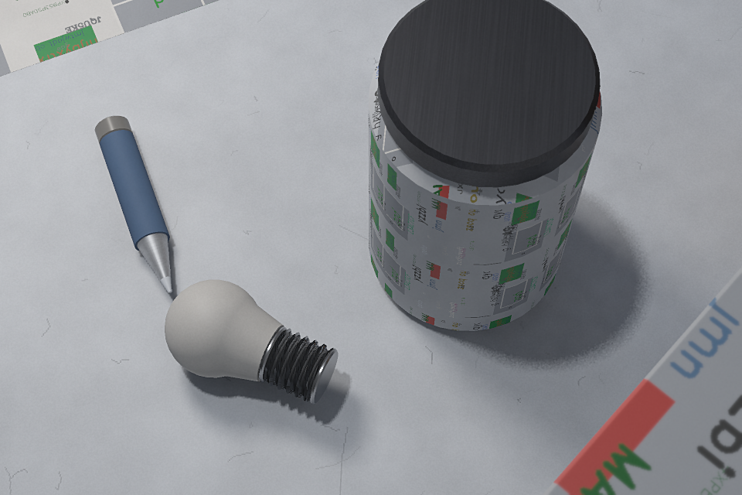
Checking: how far is the jar located at 478,156 from the marker located at 135,194? A rough figure will do. Tell me briefly.
=> The distance is about 200 millimeters.
the depth at the bulb located at 243,341? A rough figure will do. Tell me briefly.
=> The depth is 552 millimeters.
Not the pixel distance, the real one: how far is the bulb located at 243,341 from the surface at 423,162? A rough figure will do. Tell me briefly.
=> 126 millimeters
depth check: the marker located at 135,194 vs the jar located at 478,156, which is farther
Tell me briefly.
=> That would be the marker.
How far away from the viewer does the surface at 350,172 sit? A rough figure will do. Tell me briefly.
=> Around 628 millimeters.
